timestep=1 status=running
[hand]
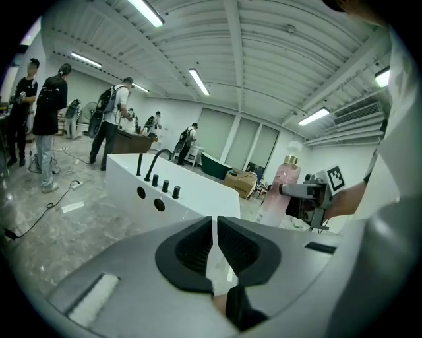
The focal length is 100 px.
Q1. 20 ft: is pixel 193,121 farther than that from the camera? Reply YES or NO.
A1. NO

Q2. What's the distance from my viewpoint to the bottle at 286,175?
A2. 0.7 ft

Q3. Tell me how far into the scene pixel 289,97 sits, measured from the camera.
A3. 6.1 ft

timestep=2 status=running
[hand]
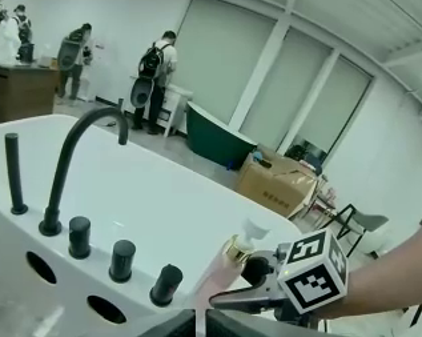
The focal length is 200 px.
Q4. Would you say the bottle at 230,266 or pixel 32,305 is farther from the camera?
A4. pixel 32,305

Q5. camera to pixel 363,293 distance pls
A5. 0.7 ft

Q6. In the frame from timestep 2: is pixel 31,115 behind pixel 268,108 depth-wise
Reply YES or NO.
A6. NO

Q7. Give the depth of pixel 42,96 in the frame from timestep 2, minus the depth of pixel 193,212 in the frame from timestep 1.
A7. 2.4 ft

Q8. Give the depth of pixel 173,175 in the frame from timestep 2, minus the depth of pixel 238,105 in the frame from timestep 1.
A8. -8.3 ft

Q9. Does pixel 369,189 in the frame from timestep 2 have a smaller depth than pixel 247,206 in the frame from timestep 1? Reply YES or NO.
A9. NO

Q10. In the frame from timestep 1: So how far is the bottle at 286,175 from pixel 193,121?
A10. 15.3 ft

